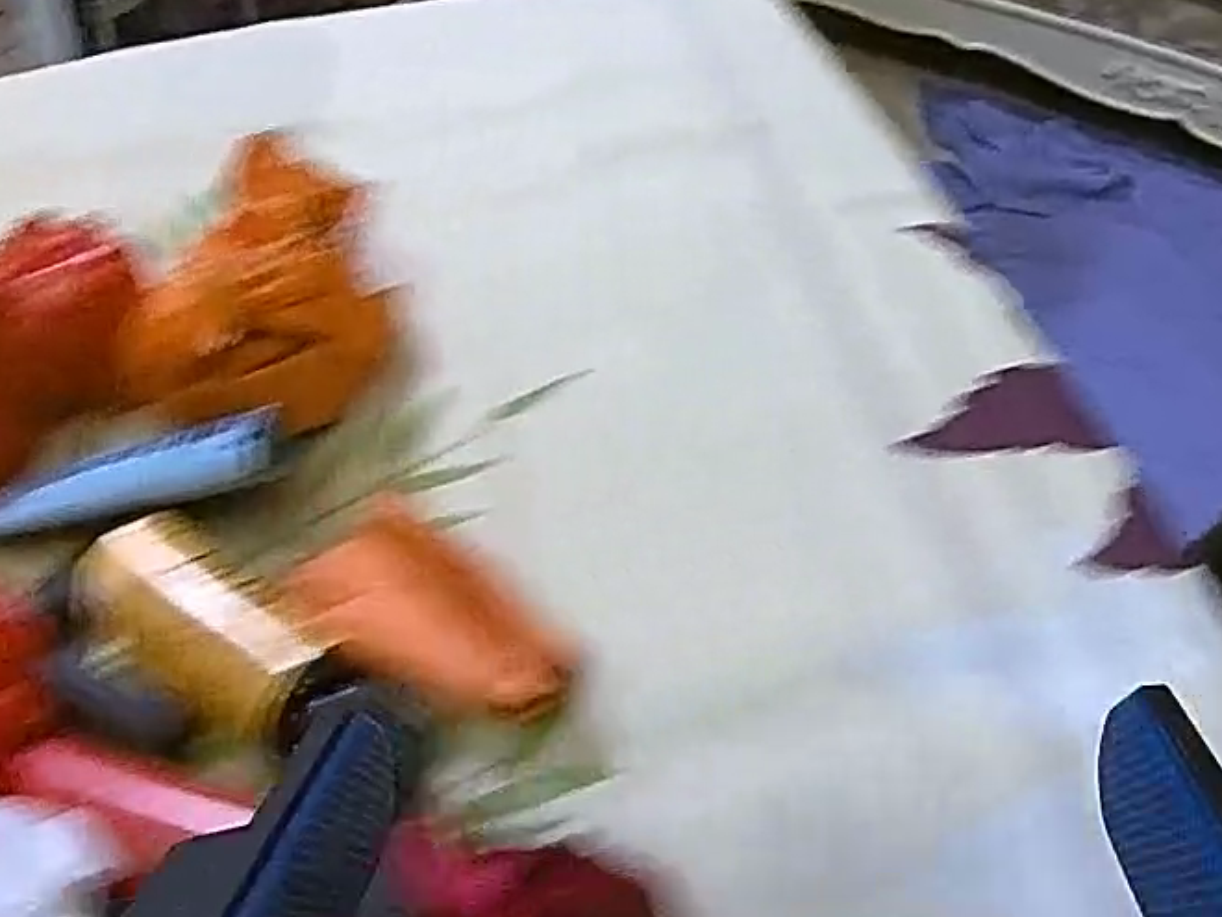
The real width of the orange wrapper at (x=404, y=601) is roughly 2.5 centimetres.
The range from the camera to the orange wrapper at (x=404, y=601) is 18.3 centimetres.
